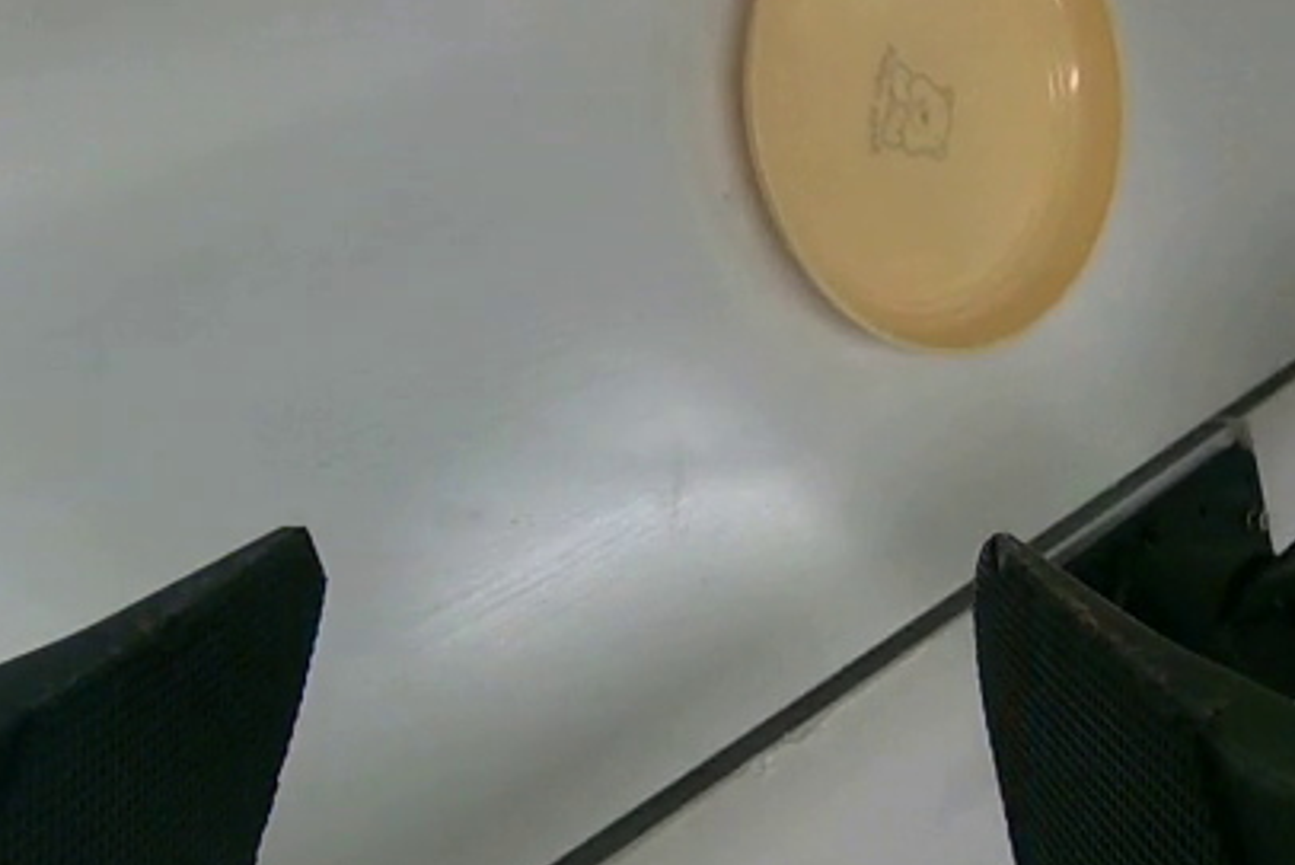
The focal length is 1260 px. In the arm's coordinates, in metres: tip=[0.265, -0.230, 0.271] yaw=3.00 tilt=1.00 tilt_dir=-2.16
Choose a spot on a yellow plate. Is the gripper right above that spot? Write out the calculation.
Yellow plate: at (932, 65)
Spot straight below the gripper: (180, 446)
Offset right in the image ≈ 0.285 m
Offset up in the image ≈ 0.148 m
Image right, in the arm's axes = (cos(yaw), sin(yaw)) = (cos(3.00), sin(3.00)) = (-0.990, 0.141)
Image up, in the arm's axes = (-sin(yaw), cos(yaw)) = (-0.141, -0.990)
Move = offset right · image right + offset up · image up = 0.285 · (-0.990, 0.141) + 0.148 · (-0.141, -0.990) = (-0.303, -0.106) m
Target = tip + move = (0.265, -0.230) + (-0.303, -0.106) = (-0.038, -0.336) m
Distance to move = √((-0.303)² + (-0.106)²) = 0.321 m
Lined up (within 0.02 m)? 0.321 ≥ 0.02, so no
